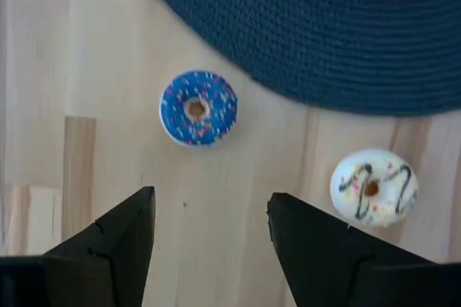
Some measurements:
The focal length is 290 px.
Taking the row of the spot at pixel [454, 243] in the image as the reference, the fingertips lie above it.
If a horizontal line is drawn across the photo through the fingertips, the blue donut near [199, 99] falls above it.
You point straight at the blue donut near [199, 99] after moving 0.4 cm left and 2.6 cm up.
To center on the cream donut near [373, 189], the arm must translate right.
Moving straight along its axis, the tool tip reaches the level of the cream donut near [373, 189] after 5.9 cm.
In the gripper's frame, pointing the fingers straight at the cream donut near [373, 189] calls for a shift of 10.3 cm right and 2.6 cm down.
